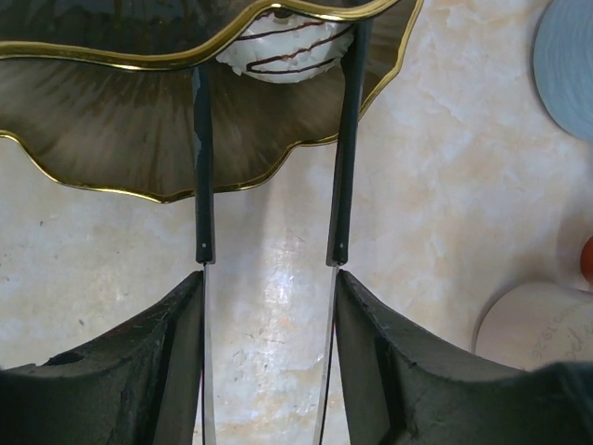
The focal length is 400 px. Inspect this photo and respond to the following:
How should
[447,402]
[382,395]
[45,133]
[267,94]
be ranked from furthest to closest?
[267,94] → [45,133] → [382,395] → [447,402]

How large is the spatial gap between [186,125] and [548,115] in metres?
0.23

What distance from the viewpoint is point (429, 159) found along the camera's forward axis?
24.4 cm

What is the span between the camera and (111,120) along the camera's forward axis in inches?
7.17

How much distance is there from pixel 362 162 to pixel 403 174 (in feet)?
0.09

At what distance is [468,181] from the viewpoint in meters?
0.25

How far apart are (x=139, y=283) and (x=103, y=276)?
18 mm

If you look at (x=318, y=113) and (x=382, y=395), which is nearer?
(x=382, y=395)

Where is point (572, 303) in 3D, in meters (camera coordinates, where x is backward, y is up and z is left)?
(-0.219, -0.044, -0.149)

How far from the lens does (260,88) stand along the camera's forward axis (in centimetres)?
19.7

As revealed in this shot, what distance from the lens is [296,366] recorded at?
23.3cm

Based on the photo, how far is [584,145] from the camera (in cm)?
27.0

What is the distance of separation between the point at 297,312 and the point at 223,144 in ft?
0.34

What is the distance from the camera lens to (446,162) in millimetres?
247

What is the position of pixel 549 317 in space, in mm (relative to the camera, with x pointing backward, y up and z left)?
(-219, -51, -136)

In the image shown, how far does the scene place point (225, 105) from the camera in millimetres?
194

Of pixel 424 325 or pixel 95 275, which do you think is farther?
pixel 424 325

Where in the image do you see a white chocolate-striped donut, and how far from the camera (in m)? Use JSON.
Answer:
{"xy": [283, 53], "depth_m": 0.150}
